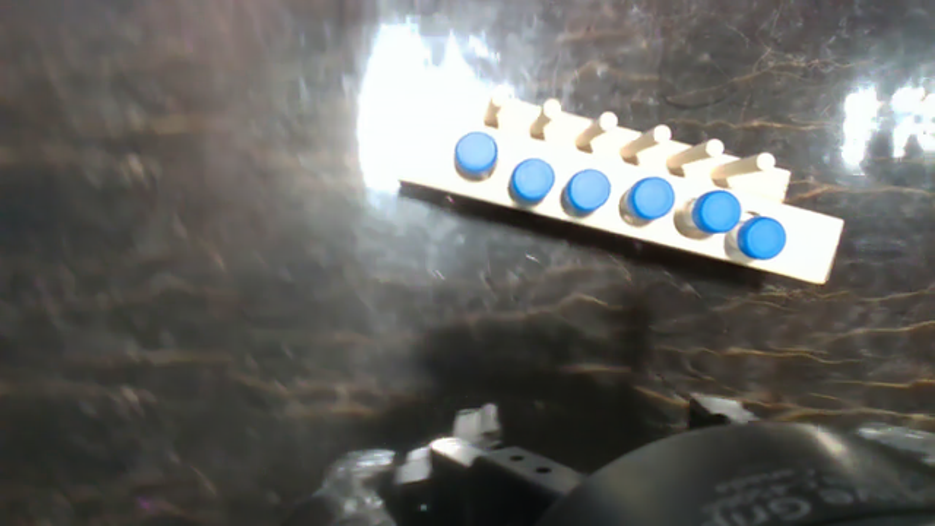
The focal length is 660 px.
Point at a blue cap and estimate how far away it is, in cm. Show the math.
Pixel: (716, 211)
Edge pixels: (693, 211), (739, 211)
Apparent size = 739 − 693 = 46 px
Actual size ≈ 2.1 cm
Distance = focal length × actual size / apparent size = 660 × 2.1 / 46 = 30.1 cm
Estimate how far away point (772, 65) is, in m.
0.421
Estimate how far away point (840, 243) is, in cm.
43.3
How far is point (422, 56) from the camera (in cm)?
40.9
